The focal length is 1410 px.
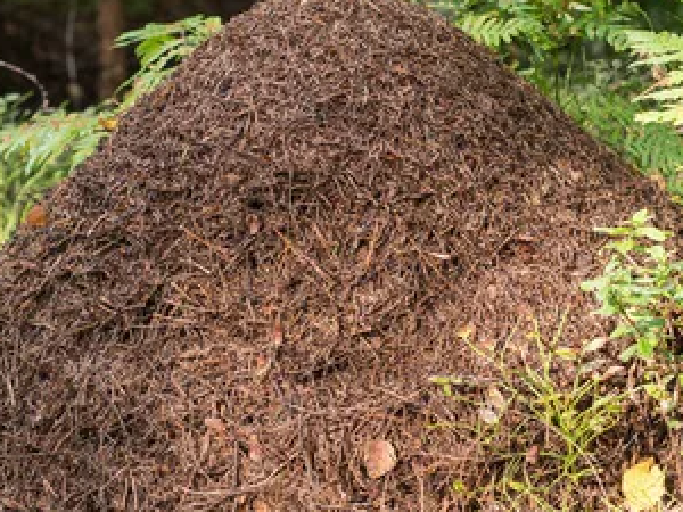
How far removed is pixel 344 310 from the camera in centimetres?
326

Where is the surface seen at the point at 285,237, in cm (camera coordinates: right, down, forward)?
(-13, -4, 332)

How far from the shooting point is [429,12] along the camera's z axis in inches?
148

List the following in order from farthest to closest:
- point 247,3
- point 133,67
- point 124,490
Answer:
point 247,3 → point 133,67 → point 124,490

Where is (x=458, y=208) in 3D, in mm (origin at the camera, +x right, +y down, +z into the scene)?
(281, -114, 3384)

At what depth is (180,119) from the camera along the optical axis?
3490 millimetres

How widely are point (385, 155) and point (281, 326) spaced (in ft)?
1.63

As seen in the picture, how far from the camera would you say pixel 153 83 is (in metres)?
4.09

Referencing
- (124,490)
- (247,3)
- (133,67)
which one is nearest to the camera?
(124,490)

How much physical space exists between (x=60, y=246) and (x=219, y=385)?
1.89ft

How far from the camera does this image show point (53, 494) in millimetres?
3150

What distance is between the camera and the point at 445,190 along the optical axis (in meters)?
3.39

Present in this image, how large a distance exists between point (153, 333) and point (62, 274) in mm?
300

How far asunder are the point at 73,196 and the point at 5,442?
65 centimetres

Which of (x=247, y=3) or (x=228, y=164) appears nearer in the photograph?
(x=228, y=164)

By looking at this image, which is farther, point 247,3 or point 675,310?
point 247,3

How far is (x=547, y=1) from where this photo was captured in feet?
13.1

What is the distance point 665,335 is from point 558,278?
288mm

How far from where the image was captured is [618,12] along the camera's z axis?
13.6 feet

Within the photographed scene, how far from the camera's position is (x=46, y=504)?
3138mm

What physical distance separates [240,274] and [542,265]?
28.2 inches

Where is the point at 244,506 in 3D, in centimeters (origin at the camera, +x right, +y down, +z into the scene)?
(-21, 55, 308)

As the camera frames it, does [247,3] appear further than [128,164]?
Yes
